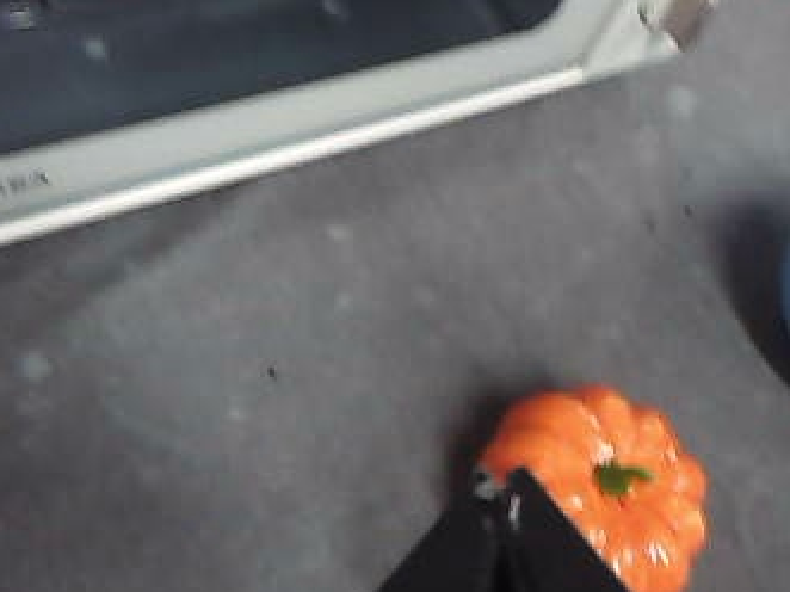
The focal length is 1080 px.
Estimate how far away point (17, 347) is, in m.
0.38
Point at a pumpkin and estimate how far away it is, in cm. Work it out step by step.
Pixel: (607, 457)
Endpoints: (524, 398), (698, 548)
Apparent size = sqrt((698 - 524)**2 + (548 - 398)**2) = 230 px
Real size ~ 8.0 cm
Depth = focal length * real size / apparent size = 1080 * 8.0 / 230 = 37.6 cm
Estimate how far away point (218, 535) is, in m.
0.36
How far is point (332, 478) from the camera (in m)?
0.39
